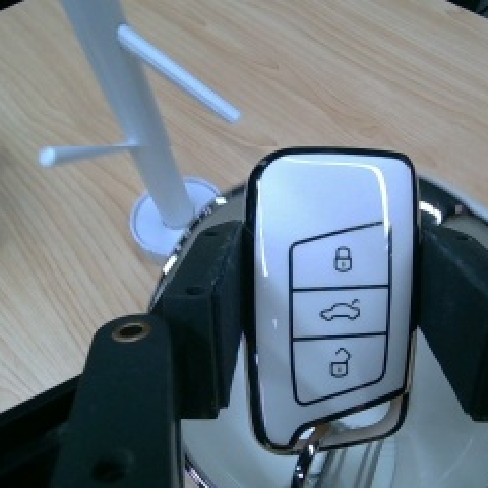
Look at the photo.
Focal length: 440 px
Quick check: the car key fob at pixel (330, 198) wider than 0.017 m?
Yes
